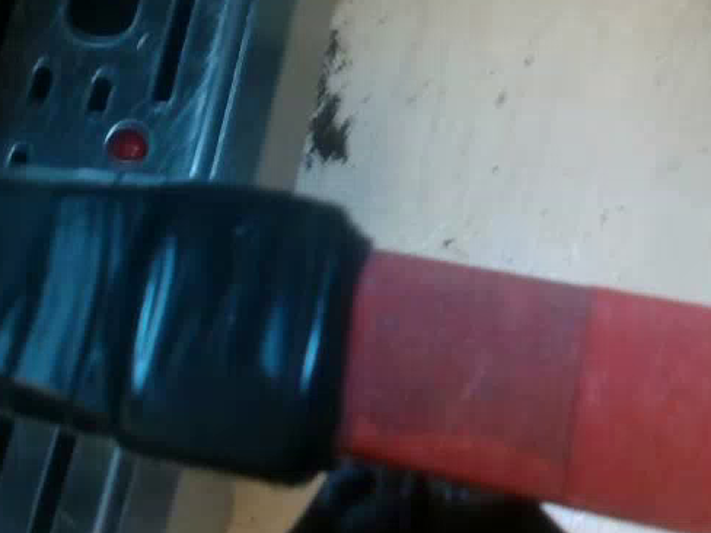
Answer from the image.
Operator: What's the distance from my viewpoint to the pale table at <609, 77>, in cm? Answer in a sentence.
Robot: From the lens, the pale table at <609, 77> is about 29.9 cm away.
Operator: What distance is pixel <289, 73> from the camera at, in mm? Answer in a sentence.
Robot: The distance between the lens and pixel <289, 73> is 258 mm.
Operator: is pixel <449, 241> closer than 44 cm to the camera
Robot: Yes.
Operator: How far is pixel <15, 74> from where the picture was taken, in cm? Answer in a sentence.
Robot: Pixel <15, 74> sits 24.2 cm from the camera.
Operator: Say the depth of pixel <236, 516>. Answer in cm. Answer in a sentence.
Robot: Relative to the camera, pixel <236, 516> sits at a depth of 27.2 cm.
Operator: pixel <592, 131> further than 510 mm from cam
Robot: No.
